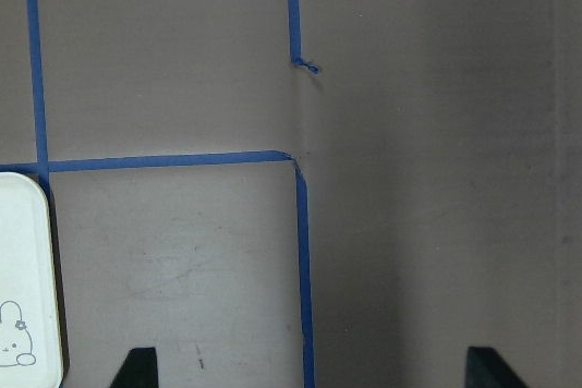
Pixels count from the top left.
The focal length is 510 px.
gripper lateral delta to the bunny drawing at [4, 342]:
left by 10.8 in
forward reach from the jaw tips to the bunny drawing at [4, 342]:
11.9 in
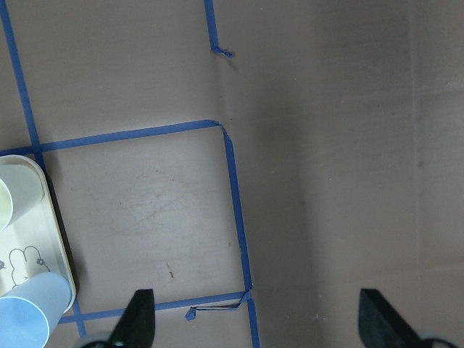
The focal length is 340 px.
gripper lateral delta to the light blue IKEA cup at [22, 308]:
left by 11.3 in
forward reach from the jaw tips to the light blue IKEA cup at [22, 308]:
10.0 in
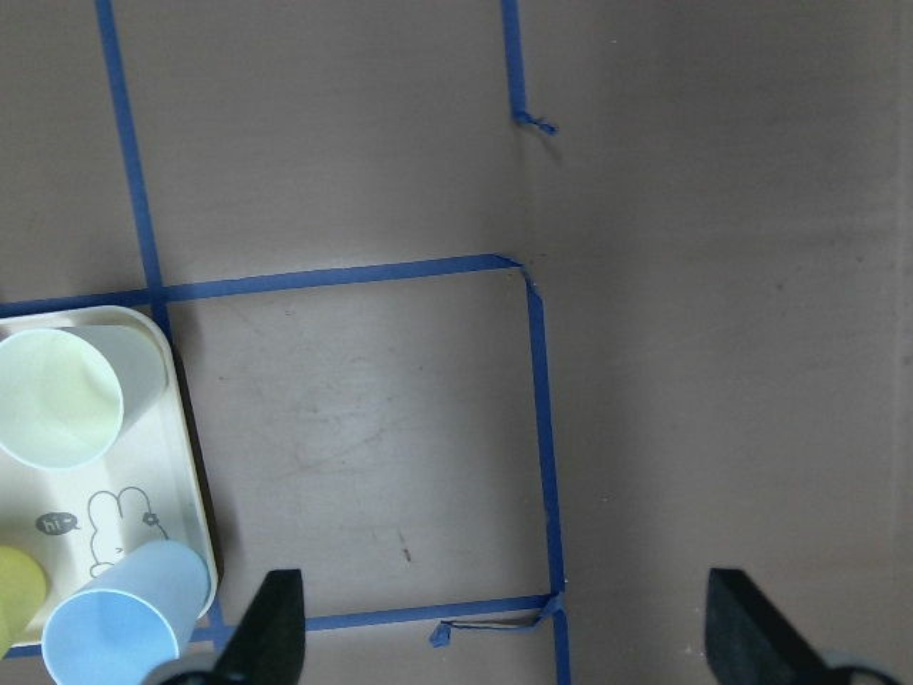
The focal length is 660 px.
gripper lateral delta to the light blue IKEA cup at [129, 621]:
left by 9.1 in
forward reach from the jaw tips to the light blue IKEA cup at [129, 621]:
10.1 in
